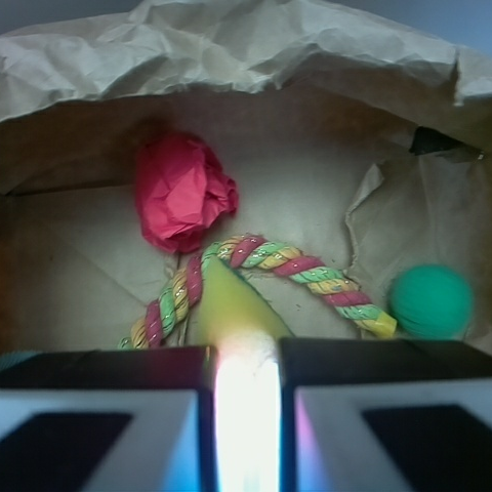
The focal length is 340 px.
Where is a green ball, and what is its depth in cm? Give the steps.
Position in the image: (431, 299)
Opposite edges: (387, 302), (473, 302)
Span in the image = 473 − 387 = 86 px
Actual span ≈ 4.2 cm
Depth = focal length × actual span ÷ span in the image = 340 × 4.2 ÷ 86 = 16.6 cm
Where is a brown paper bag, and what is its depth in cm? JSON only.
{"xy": [230, 50], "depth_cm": 10.3}
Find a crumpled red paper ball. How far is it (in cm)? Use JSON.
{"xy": [181, 191], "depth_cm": 14.7}
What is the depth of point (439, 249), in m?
0.195
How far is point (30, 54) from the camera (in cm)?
8.4
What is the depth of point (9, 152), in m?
0.148
